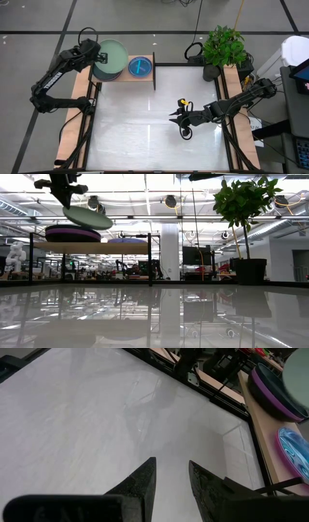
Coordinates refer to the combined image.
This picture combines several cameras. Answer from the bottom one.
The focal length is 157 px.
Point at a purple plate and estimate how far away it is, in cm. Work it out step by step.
Location: (268, 393)
Edge pixels: (251, 374), (296, 421)
Size in the image = sqrt((296 - 251)**2 + (421 - 374)**2) = 65 px
Actual size ~ 16.1 cm
Depth = focal length * actual size / size in the image = 157 * 16.1 / 65 = 38.9 cm
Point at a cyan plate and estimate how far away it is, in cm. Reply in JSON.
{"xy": [294, 447], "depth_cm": 34.4}
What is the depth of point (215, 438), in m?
0.493
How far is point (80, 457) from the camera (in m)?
0.281
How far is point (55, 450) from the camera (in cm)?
26.8
